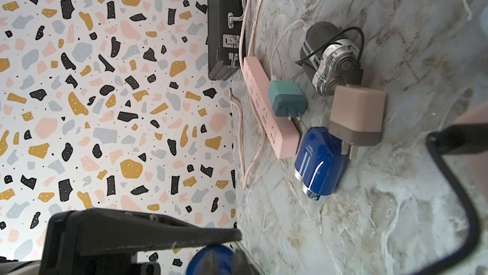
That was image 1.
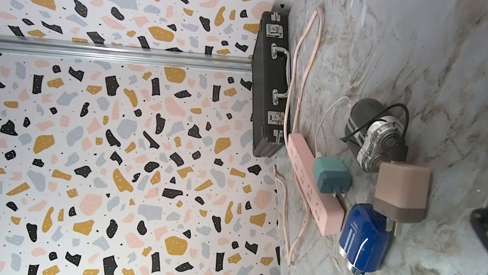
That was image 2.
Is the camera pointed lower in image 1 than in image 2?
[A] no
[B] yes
B
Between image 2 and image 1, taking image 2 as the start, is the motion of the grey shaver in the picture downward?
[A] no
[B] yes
A
